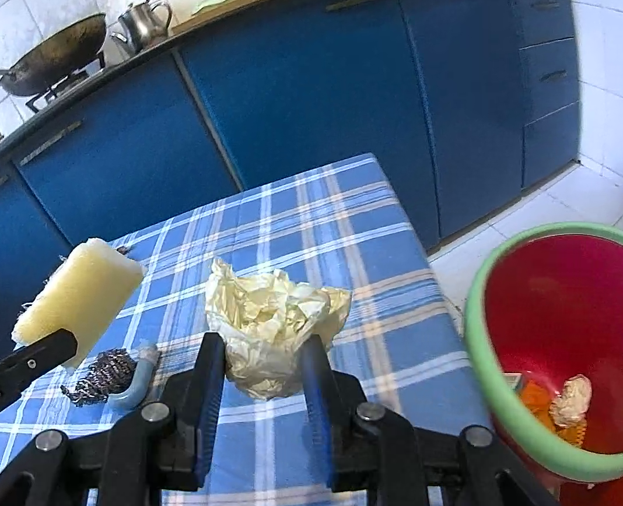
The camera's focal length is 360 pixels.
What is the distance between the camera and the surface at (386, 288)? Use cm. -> 28.7
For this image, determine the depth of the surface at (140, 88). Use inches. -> 20.9
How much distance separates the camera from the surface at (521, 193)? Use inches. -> 41.5
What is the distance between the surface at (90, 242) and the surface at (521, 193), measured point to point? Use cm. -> 123.0
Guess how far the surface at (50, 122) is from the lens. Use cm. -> 49.2
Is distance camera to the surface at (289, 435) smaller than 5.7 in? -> no
